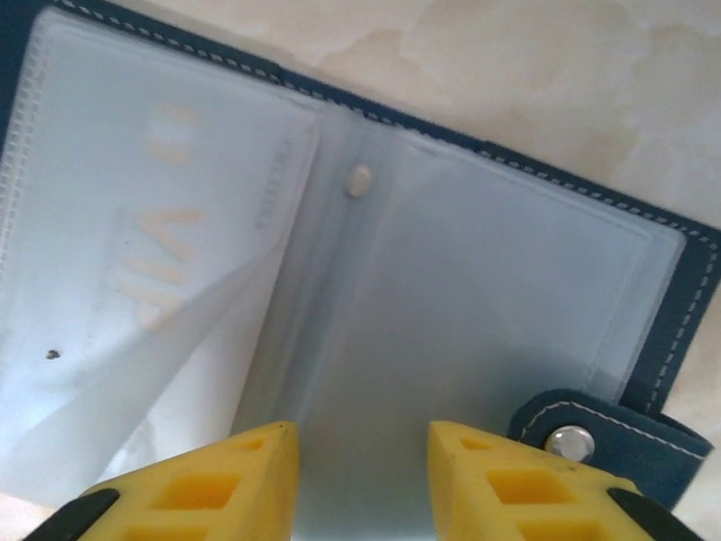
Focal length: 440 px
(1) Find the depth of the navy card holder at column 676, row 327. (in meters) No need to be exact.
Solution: 0.09m or so.
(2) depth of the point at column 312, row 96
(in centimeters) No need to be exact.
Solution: I'd say 9cm.
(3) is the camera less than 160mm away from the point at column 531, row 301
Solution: yes
